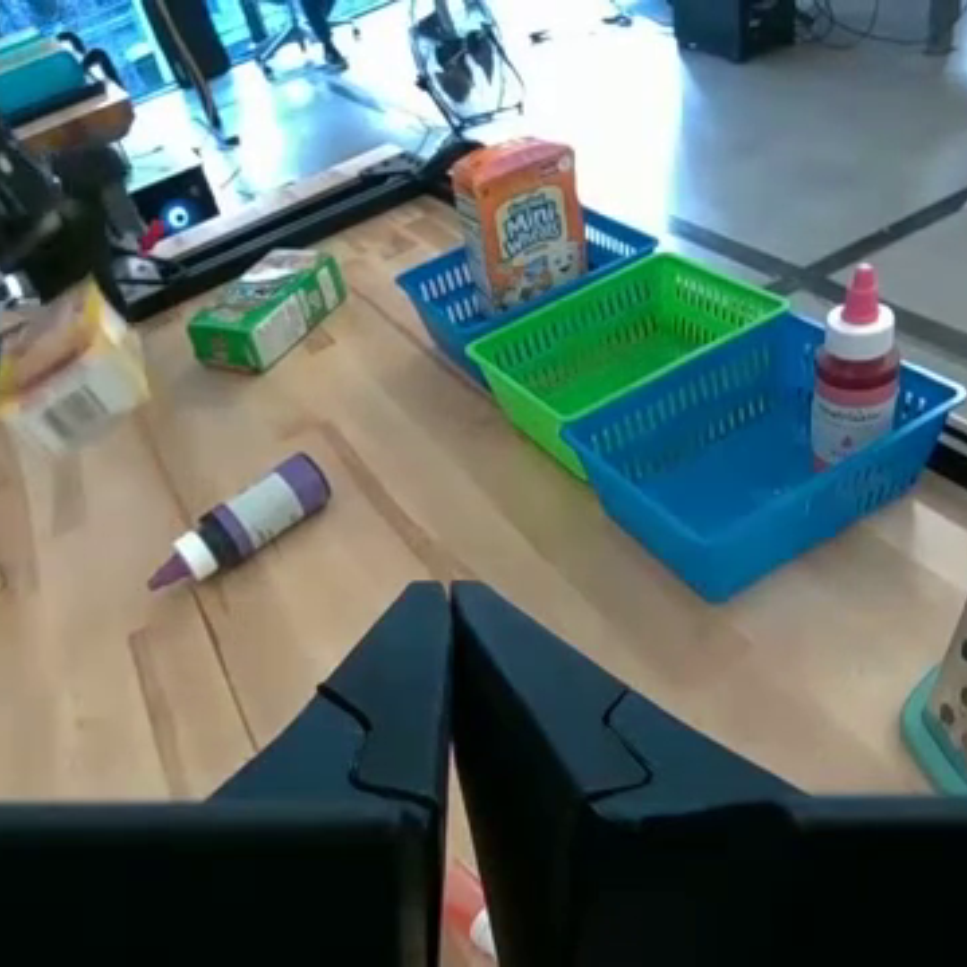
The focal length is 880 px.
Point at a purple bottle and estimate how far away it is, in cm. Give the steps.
Location: (286, 498)
Opposite edges: (152, 586), (321, 472)
Apparent size = sqrt((321 - 152)^2 + (586 - 472)^2) = 204 px
Physical size: about 11.8 cm
Distance from the camera = focal length * physical size / apparent size = 880 * 11.8 / 204 = 50.9 cm
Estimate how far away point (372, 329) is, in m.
0.70
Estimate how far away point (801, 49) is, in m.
3.20
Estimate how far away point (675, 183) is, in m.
2.65
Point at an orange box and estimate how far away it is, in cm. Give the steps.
Location: (511, 178)
Opposite edges: (466, 234), (578, 209)
Apparent size = sqrt((578 - 466)^2 + (234 - 209)^2) = 115 px
Physical size: about 7.7 cm
Distance from the camera = focal length * physical size / apparent size = 880 * 7.7 / 115 = 58.9 cm
